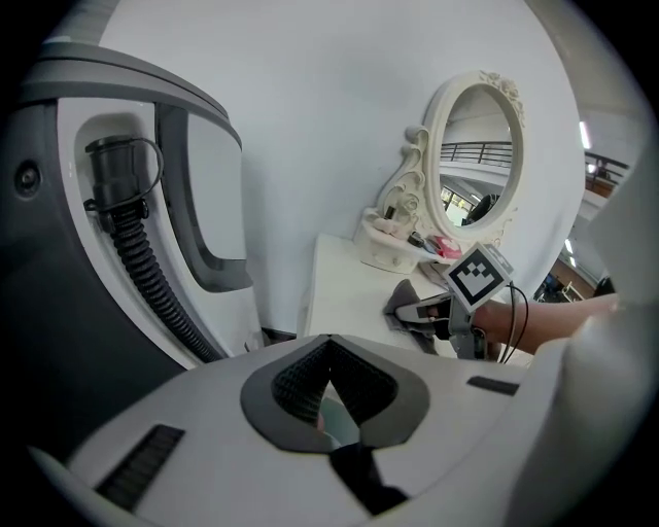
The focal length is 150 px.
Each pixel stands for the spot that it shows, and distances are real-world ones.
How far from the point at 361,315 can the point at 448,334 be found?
5.94 inches

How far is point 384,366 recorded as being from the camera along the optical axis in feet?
0.212

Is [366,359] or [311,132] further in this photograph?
[311,132]

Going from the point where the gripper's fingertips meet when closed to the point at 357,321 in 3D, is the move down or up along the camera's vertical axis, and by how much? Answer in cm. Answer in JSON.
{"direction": "down", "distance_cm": 5.4}

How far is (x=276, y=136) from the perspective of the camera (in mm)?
372

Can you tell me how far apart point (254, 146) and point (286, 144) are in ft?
0.330

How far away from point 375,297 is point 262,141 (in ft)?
1.758

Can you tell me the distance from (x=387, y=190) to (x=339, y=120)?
25.3 cm

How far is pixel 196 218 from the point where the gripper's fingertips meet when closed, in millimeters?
188

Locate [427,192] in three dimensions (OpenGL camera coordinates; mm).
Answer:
(312, 216, -417)

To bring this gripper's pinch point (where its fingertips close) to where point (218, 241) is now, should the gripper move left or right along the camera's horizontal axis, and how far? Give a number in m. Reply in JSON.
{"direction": "left", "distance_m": 0.172}

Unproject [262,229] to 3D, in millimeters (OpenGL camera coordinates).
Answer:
(-238, 117, -525)

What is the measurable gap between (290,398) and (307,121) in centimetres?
55.7

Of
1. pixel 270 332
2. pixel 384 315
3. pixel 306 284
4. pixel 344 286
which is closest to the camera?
pixel 384 315

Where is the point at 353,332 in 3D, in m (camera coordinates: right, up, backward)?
(0.041, -0.118, -0.240)

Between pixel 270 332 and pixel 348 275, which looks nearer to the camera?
pixel 348 275

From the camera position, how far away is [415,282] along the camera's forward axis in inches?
16.92

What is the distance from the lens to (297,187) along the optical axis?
1.507 feet

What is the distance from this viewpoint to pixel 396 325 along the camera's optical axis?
0.261 metres

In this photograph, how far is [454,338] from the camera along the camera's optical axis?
0.178 metres

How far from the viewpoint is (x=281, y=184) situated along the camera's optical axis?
17.78 inches

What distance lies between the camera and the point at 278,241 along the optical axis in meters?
0.554

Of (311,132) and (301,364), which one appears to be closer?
(301,364)

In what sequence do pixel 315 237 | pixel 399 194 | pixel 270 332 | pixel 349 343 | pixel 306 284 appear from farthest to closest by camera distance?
pixel 270 332 > pixel 306 284 > pixel 315 237 > pixel 399 194 > pixel 349 343

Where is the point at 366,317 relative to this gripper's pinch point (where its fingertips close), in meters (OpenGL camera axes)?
(0.062, -0.051, -0.164)

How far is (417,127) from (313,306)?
0.545 m

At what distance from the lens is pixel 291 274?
63.5 cm
